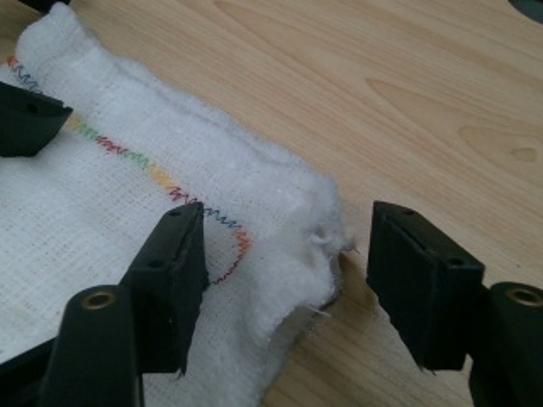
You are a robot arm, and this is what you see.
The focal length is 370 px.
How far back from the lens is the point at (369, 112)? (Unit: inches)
approximately 5.5in
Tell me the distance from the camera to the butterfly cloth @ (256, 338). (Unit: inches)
no butterfly cloth visible
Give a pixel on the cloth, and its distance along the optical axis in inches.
(24, 236), 3.5in
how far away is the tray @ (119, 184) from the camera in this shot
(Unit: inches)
not in the image
